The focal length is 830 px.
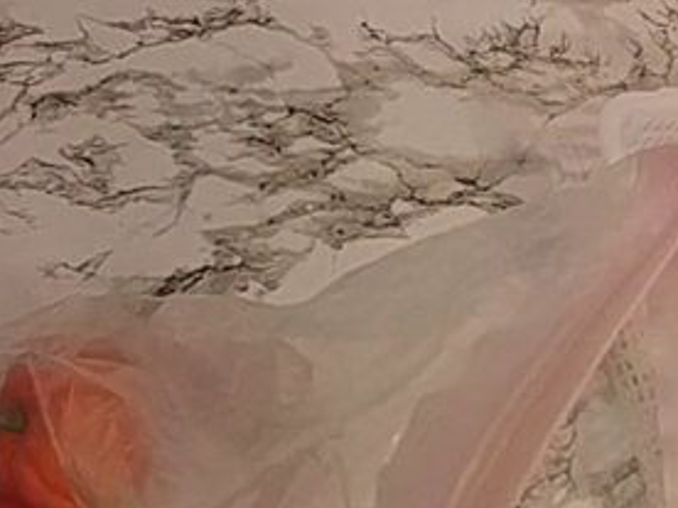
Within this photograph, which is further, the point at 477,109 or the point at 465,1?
the point at 465,1

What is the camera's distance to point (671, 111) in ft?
1.472

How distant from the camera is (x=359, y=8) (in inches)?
20.95

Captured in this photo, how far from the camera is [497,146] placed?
20.70 inches

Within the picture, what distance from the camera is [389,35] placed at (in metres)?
0.531

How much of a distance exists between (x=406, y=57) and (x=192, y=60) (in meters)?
0.142

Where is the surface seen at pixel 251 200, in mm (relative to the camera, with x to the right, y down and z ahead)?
(-47, -29, 446)

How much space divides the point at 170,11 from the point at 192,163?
10.5 cm

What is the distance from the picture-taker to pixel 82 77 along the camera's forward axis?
1.441ft

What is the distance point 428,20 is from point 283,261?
218 mm

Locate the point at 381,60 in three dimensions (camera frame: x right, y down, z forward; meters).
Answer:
(0.026, -0.124, 0.520)

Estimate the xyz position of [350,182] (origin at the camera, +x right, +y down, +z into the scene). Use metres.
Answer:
(0.006, -0.041, 0.472)

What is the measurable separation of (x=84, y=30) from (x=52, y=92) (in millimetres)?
46

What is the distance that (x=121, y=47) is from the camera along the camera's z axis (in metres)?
0.456

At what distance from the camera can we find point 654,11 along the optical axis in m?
0.662

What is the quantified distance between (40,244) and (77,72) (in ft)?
0.347

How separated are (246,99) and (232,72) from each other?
2.0cm

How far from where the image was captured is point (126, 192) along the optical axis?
1.380 ft

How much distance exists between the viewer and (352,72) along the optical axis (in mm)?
507
